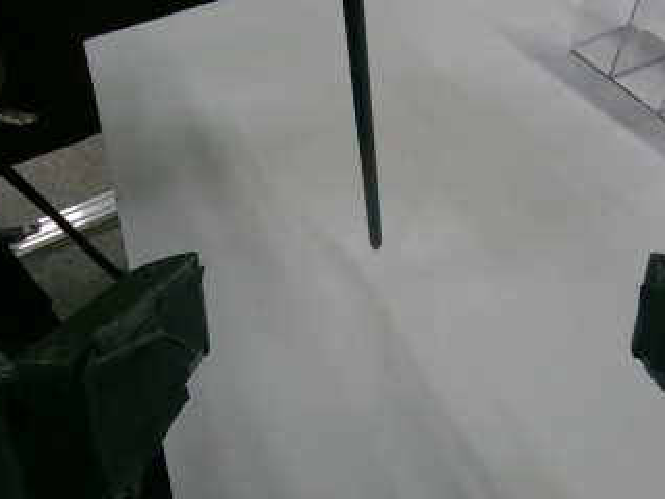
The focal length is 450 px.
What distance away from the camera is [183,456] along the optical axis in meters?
0.189

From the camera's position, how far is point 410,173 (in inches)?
10.12

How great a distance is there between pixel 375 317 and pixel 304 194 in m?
0.089

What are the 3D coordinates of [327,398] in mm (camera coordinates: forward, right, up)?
(192, -2, -63)

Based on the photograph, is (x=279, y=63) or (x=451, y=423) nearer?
(x=451, y=423)

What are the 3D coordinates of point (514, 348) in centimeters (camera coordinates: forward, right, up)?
(18.9, 7.9, -4.3)

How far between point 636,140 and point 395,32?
0.626 ft

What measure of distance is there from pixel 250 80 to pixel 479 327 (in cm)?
24.2

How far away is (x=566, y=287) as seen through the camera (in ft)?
0.659

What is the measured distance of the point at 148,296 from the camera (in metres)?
0.075

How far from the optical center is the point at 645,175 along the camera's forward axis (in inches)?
9.00

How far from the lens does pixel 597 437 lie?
0.164 metres

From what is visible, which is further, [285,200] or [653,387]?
[285,200]

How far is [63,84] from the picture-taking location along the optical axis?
1019mm

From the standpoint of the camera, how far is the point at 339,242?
0.780 ft

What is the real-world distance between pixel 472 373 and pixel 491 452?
0.104ft

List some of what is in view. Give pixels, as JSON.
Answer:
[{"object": "brush handle", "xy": [362, 125]}]

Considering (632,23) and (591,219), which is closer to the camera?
(591,219)
